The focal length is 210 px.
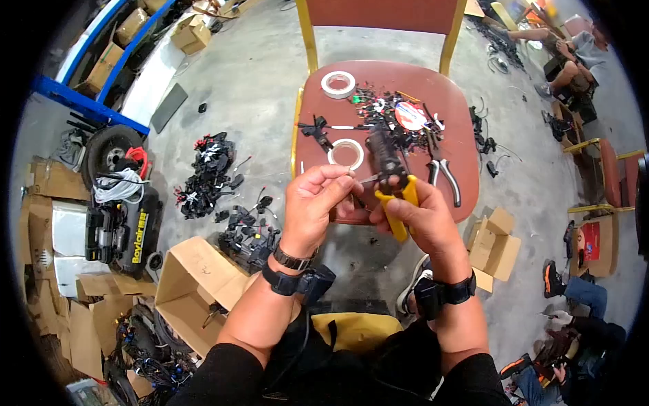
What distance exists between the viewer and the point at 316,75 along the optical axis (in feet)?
1.40

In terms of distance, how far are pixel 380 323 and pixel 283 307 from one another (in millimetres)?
354

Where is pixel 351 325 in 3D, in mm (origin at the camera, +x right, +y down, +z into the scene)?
(74, 337, 508)

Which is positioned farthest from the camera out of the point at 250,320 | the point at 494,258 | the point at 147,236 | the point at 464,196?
the point at 147,236

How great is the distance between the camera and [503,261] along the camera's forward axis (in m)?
0.62

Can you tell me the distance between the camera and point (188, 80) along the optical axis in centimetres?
104.0

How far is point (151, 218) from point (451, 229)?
4.198ft

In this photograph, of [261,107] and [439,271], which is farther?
[261,107]

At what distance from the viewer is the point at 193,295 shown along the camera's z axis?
2.566 feet

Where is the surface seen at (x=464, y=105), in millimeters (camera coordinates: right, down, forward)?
(316, -224, 363)

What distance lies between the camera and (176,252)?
59.9 centimetres

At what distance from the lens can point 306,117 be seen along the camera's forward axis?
408 millimetres

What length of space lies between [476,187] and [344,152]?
283mm

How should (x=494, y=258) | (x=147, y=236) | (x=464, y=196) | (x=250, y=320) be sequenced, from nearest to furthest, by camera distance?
(x=250, y=320) → (x=464, y=196) → (x=494, y=258) → (x=147, y=236)

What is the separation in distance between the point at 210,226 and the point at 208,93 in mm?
784

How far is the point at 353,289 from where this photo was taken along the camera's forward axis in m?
0.79

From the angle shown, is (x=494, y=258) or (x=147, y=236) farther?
(x=147, y=236)

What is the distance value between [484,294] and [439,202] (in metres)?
0.89

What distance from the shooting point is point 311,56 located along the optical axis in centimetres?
45.9

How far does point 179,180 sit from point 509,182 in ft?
5.69

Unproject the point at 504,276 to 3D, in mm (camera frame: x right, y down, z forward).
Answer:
(745, 300, 593)

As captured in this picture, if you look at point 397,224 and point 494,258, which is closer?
point 397,224

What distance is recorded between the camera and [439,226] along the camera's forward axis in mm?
231
